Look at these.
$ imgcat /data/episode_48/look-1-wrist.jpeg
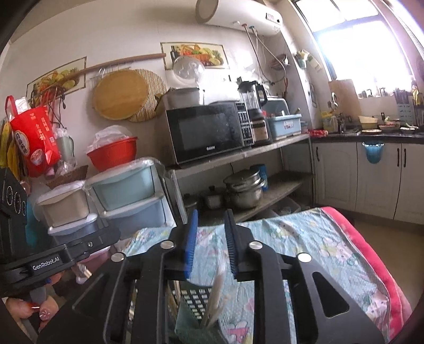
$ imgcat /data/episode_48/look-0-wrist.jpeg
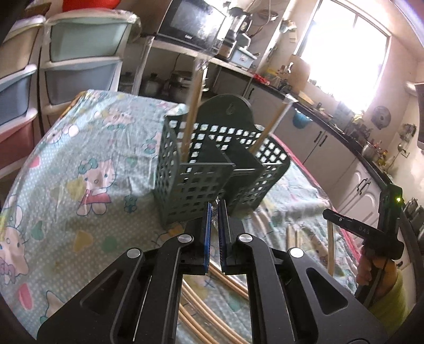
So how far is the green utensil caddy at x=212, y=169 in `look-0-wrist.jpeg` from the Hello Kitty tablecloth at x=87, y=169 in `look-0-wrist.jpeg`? 8.0 inches
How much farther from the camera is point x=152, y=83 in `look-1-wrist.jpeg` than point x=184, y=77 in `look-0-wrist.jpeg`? 5.0 inches
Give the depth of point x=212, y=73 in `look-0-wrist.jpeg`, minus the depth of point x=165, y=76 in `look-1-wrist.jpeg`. 17.8 inches
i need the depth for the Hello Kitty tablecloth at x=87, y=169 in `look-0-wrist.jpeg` 8.1 inches
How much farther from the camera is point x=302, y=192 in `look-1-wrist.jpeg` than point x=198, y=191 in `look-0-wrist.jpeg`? 46.2 inches
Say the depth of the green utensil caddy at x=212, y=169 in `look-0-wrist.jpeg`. 6.4 inches
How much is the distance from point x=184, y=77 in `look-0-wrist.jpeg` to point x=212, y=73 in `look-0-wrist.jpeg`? 31.2 inches
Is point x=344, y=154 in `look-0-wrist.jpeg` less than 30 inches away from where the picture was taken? no
